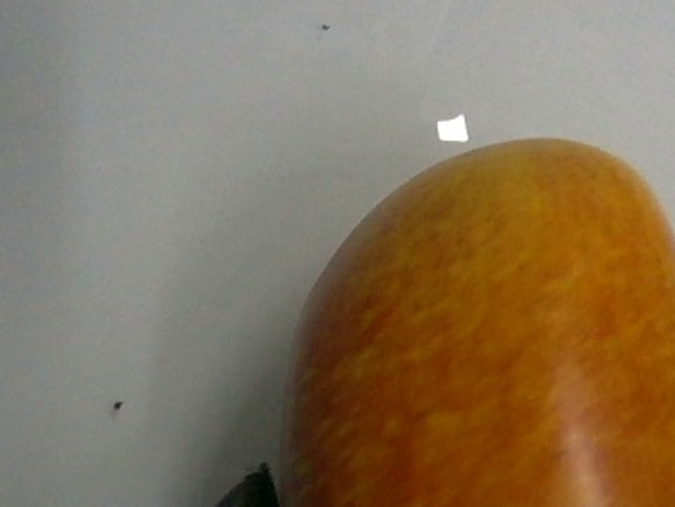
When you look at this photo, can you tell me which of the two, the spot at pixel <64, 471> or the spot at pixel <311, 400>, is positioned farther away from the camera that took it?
That would be the spot at pixel <64, 471>.

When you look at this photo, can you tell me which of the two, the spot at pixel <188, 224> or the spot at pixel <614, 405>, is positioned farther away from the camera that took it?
That would be the spot at pixel <188, 224>.

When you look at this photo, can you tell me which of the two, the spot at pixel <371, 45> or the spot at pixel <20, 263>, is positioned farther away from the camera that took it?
That would be the spot at pixel <371, 45>.

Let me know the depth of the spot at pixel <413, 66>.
Roughly 5.9 inches from the viewpoint.

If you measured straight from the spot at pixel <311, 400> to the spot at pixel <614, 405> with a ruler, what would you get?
Around 1.2 inches.

